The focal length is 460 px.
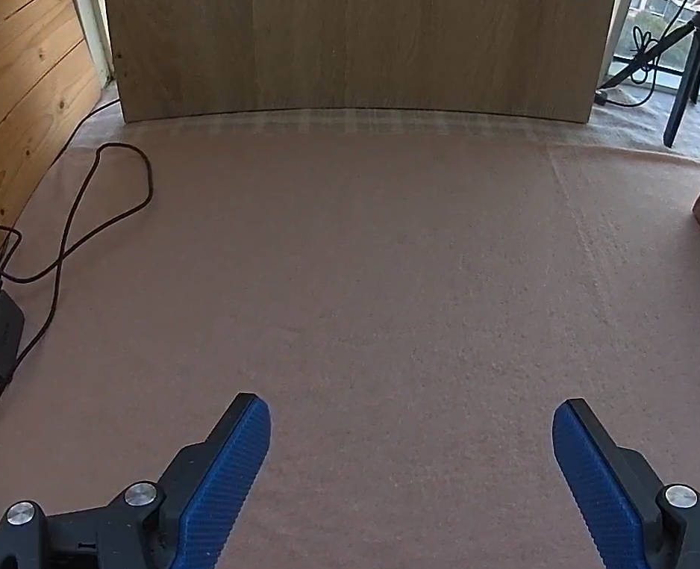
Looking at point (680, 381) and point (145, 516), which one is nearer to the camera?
point (145, 516)

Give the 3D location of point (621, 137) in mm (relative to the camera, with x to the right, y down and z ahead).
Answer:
(313, -174, 448)

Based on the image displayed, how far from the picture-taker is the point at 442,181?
395mm

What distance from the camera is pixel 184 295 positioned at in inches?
12.92

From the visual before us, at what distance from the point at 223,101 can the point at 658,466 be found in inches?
20.61

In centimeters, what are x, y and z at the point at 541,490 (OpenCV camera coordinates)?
(10.9, 12.3, 23.4)

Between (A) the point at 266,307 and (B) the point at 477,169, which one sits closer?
(A) the point at 266,307

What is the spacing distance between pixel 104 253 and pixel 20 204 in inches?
6.16

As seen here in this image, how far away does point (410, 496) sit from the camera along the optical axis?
239 mm

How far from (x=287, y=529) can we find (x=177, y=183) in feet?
1.033

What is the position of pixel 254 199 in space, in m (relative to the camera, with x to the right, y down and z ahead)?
(-0.084, -0.073, 0.388)

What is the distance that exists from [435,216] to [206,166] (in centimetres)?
22.4

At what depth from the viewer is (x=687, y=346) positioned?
0.282 m

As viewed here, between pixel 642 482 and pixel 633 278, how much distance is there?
313 mm

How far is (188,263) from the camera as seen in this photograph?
1.137ft

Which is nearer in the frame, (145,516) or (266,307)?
(145,516)

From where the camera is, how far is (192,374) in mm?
290

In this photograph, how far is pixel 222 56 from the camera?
43.1 centimetres

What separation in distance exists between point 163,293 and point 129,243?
0.071 meters

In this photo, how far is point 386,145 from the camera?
429 millimetres

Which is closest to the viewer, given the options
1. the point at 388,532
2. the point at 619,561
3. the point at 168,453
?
the point at 619,561

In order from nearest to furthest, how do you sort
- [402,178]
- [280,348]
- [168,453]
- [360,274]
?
[168,453]
[280,348]
[360,274]
[402,178]

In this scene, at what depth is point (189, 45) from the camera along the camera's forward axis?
42.1 cm
